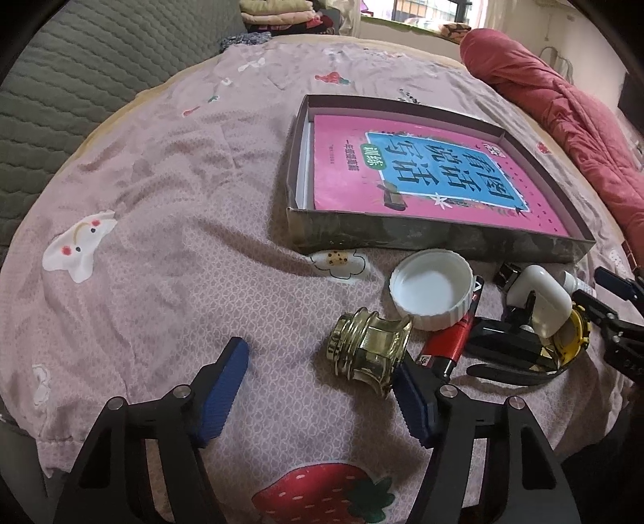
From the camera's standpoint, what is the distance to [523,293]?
0.445 feet

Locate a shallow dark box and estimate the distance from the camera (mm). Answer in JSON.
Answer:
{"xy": [403, 238], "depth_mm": 140}

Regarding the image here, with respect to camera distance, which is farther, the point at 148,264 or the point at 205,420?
the point at 148,264

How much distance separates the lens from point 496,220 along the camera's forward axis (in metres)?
0.172

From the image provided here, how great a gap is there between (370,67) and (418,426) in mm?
670

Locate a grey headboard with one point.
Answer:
(81, 81)

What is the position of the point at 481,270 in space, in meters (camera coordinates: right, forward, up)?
(0.121, 0.156, 0.005)

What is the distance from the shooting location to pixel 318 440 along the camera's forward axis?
0.101 m

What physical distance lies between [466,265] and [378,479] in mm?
127

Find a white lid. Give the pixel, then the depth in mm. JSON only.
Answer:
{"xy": [431, 294], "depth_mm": 130}

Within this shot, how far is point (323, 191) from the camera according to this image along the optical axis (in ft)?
0.584

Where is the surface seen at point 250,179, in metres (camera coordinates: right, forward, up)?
(-0.057, 0.193, 0.081)

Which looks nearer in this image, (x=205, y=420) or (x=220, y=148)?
(x=205, y=420)

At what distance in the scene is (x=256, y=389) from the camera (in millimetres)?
110

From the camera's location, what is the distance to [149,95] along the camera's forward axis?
15.04 inches

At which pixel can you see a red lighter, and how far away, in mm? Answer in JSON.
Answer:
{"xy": [451, 343], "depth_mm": 116}

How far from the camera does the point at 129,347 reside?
11.6 cm

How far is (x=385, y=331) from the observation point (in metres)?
0.102

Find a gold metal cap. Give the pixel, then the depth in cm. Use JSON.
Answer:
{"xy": [370, 351], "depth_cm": 9.7}

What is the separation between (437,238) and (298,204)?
0.092 meters

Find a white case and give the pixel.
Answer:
[539, 298]

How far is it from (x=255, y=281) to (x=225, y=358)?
5.5cm

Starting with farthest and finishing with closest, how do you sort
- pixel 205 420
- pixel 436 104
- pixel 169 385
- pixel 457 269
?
1. pixel 436 104
2. pixel 457 269
3. pixel 169 385
4. pixel 205 420
